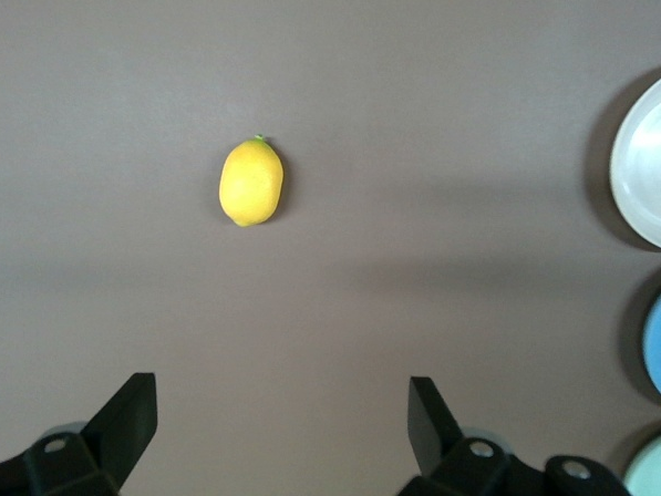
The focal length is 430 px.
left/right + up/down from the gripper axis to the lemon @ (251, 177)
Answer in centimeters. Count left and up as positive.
(+4.6, +9.5)

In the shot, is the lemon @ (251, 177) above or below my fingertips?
above

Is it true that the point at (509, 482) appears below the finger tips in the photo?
yes

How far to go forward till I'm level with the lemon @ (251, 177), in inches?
10.2

